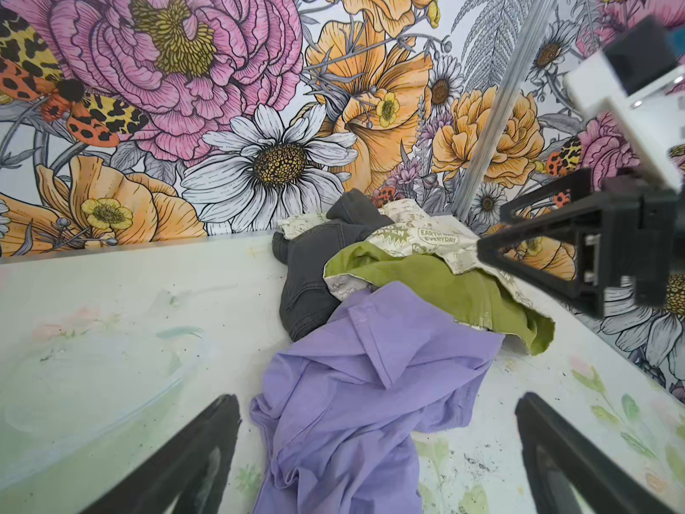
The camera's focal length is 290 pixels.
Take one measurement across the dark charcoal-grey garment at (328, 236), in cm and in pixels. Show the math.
Physical size ≈ 24.9 cm
Edge pixels: (279, 310), (358, 191)
Size in pixels = sqrt((358 - 279)^2 + (310 - 191)^2) = 143 px
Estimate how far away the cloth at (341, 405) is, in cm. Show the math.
Physical size ≈ 18.3 cm
Edge pixels: (267, 367), (413, 442)
Size in pixels = sqrt((413 - 267)^2 + (442 - 367)^2) = 164 px
Depth = focal length * physical size / size in pixels = 290 * 18.3 / 164 = 32.4 cm
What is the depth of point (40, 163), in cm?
40.3
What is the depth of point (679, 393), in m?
0.56
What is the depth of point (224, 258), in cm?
51.4
